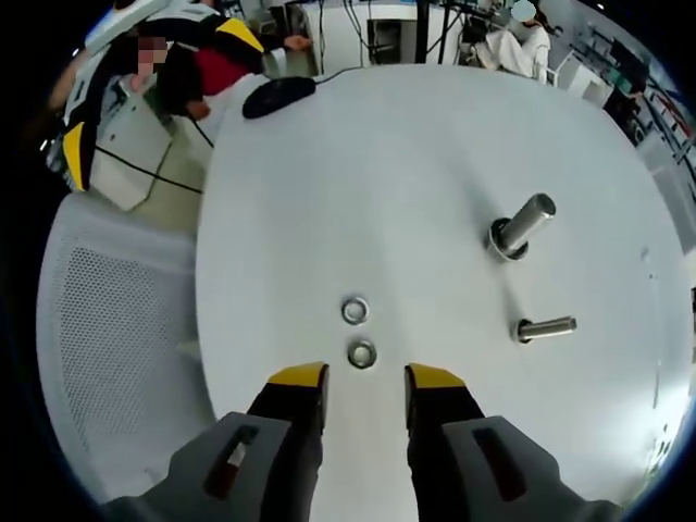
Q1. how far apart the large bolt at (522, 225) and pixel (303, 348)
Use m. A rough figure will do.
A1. 0.16 meters

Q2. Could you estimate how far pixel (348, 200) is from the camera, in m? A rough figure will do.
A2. 0.18 meters

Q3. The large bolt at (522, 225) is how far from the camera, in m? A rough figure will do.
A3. 0.12 meters

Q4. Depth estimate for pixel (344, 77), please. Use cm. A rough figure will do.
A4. 26 centimeters

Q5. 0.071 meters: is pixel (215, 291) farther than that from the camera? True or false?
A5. True

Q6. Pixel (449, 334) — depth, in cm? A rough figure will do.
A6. 14 centimeters

